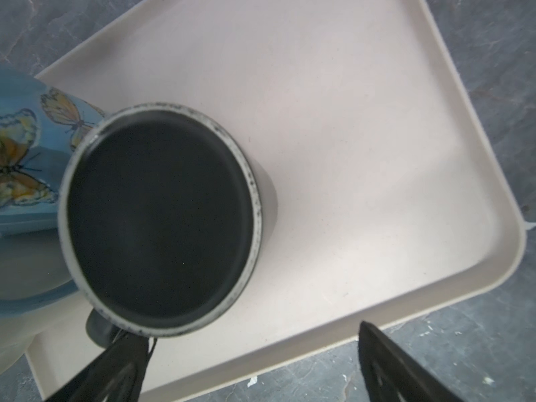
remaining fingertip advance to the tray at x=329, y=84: 117mm
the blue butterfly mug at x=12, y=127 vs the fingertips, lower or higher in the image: higher
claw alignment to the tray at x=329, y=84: right 55mm, up 88mm
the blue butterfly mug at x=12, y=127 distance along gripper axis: 41mm
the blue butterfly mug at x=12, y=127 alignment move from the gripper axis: left 104mm, up 72mm
